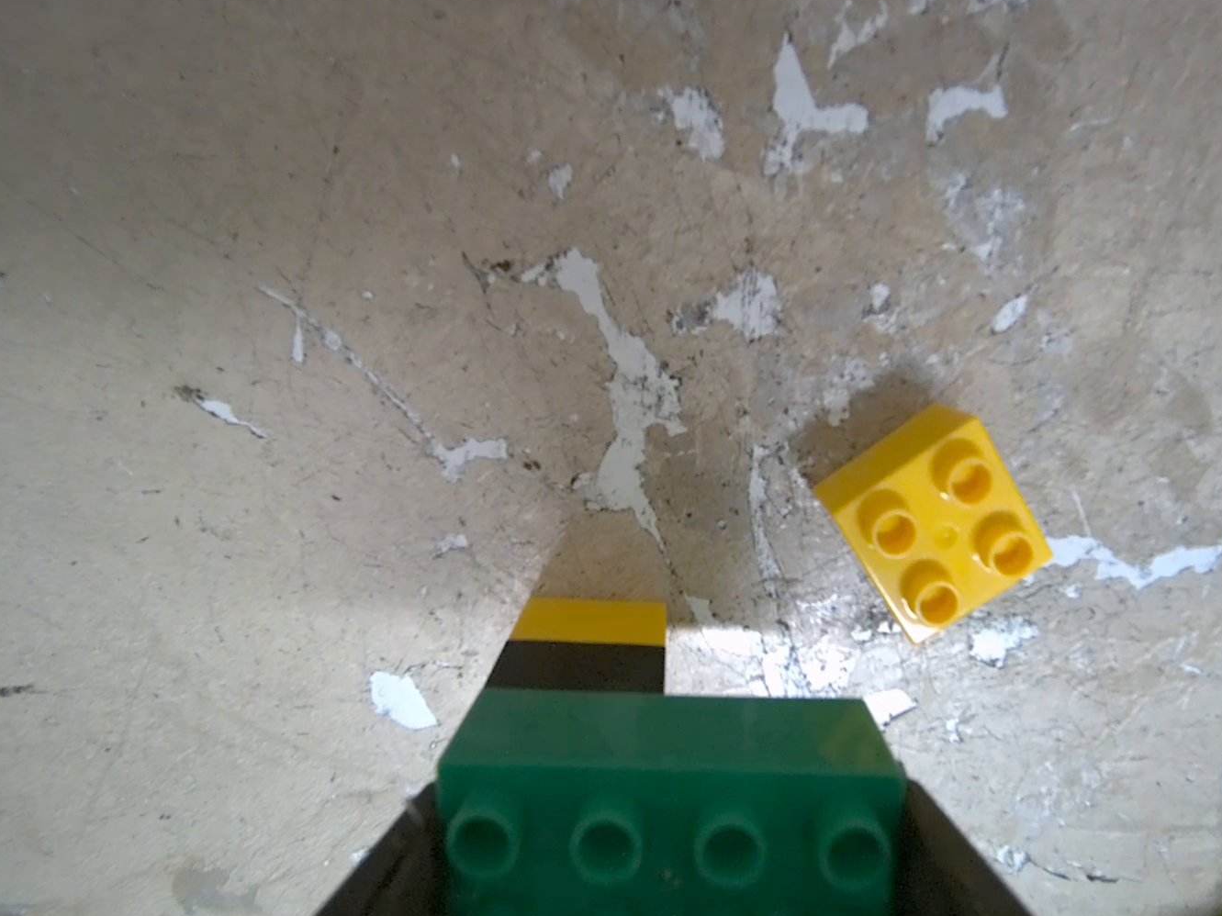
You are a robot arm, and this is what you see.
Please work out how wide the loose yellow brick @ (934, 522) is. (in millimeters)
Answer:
Looks like 31 millimeters.
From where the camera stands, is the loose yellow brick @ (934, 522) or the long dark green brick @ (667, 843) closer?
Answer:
The long dark green brick is closer.
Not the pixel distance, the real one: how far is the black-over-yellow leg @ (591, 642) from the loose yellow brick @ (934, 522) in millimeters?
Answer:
approx 70 millimeters
